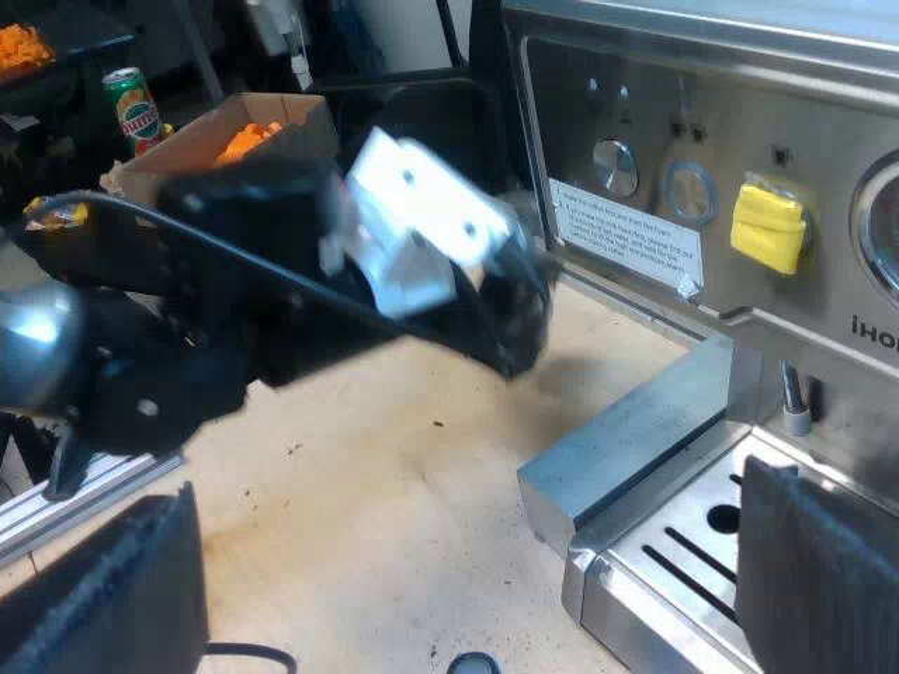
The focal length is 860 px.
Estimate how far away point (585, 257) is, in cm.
31.2
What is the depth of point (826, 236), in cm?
21.7
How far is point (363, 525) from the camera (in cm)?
54.9
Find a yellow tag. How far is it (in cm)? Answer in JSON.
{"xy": [767, 225], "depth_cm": 22.6}
